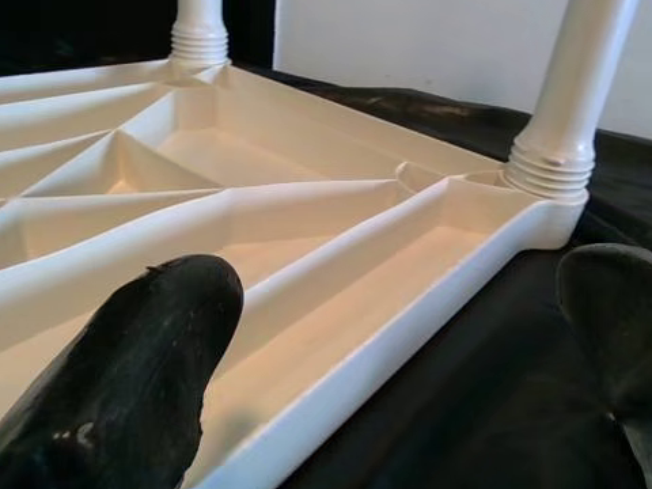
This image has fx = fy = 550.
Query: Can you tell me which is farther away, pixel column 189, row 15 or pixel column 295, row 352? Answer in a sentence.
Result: Seen from the camera, of pixel column 189, row 15 and pixel column 295, row 352 the further one is pixel column 189, row 15.
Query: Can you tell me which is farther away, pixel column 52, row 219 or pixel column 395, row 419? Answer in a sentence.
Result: Seen from the camera, of pixel column 52, row 219 and pixel column 395, row 419 the further one is pixel column 52, row 219.
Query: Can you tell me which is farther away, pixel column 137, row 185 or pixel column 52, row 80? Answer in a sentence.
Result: Seen from the camera, of pixel column 137, row 185 and pixel column 52, row 80 the further one is pixel column 52, row 80.
